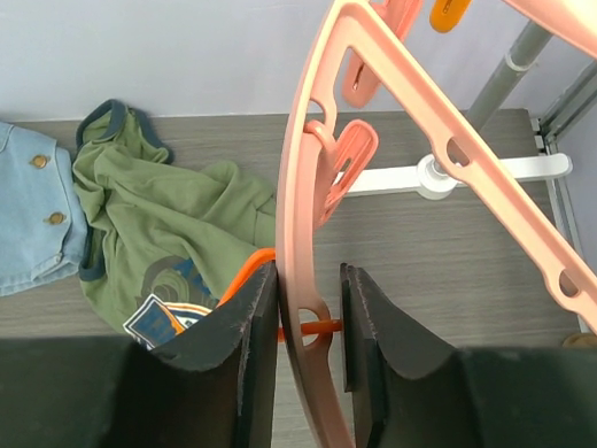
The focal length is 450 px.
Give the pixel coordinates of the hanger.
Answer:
(301,177)

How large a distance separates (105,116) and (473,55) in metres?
0.489

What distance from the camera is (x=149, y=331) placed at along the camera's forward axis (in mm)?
518

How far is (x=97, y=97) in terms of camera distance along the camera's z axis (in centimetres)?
60.8

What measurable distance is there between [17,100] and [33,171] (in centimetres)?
11.0

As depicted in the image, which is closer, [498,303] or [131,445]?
[131,445]

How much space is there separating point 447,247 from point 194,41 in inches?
15.62

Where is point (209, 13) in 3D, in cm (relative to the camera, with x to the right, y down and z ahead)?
(-9.4, -22.3, 47.8)

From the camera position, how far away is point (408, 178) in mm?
587

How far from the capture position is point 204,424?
0.186 ft

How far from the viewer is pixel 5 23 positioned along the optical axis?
48.8 centimetres

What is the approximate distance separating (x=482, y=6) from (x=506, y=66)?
0.509 feet

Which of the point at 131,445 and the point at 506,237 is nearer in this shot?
the point at 131,445

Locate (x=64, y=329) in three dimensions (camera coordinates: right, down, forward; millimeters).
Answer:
(-280, 126, 551)

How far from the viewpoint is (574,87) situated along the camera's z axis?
57.8 cm

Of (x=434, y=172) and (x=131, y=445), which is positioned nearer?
(x=131, y=445)

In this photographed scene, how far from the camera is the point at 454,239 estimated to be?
1.900 ft

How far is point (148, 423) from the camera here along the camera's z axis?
0.047 metres
